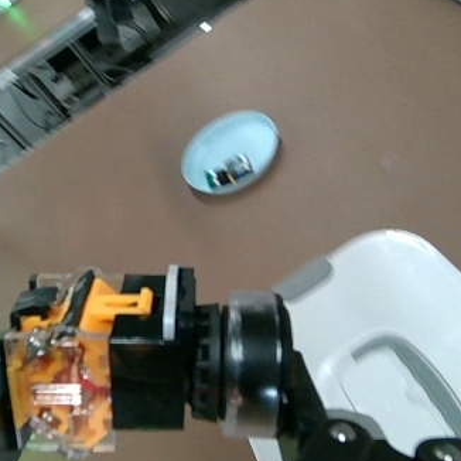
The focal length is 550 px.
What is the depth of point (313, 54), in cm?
106.7
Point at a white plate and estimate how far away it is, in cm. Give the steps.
Position in the image: (243, 132)
Endpoints: (184, 176), (276, 130)
Size in the image = sqrt((276 - 184)^2 + (176 - 130)^2) = 103 px
Actual size: about 18.4 cm
Distance = focal length * actual size / size in the image = 550 * 18.4 / 103 = 98.3 cm
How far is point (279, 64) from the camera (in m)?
1.102
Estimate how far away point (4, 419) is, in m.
0.130
